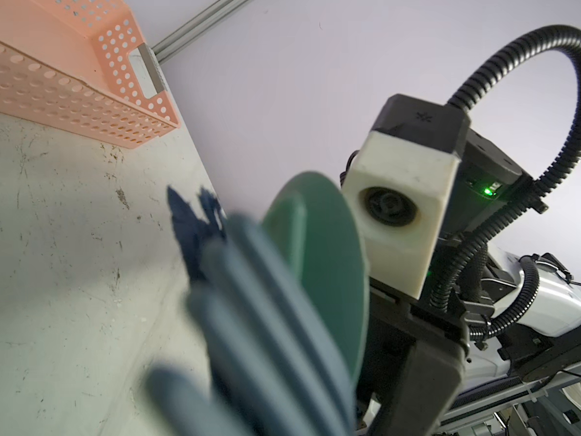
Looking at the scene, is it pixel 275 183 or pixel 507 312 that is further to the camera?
pixel 275 183

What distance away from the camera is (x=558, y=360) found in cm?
39.9

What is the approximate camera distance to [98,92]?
31.6 cm

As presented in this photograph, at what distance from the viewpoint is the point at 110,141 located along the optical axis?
16.84 inches

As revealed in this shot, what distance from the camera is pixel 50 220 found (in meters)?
0.294

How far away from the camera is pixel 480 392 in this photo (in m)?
0.650

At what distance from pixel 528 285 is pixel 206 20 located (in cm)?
82.0

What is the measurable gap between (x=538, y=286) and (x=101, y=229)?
432 millimetres

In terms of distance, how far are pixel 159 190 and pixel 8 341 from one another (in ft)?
1.032

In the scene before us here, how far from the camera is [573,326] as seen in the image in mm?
369

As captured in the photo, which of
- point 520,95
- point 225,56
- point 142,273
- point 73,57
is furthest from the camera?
point 225,56

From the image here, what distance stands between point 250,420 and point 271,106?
78.6 centimetres

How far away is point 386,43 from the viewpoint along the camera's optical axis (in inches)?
29.37

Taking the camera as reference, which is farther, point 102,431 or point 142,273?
point 142,273

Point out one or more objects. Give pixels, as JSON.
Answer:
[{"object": "blurred fork", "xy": [267, 343]}]

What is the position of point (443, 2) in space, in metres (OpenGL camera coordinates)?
(0.332, 0.442, -0.721)

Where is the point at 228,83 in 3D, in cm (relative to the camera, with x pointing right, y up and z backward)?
(-15.8, 31.9, -80.9)

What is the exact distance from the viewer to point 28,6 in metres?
0.383
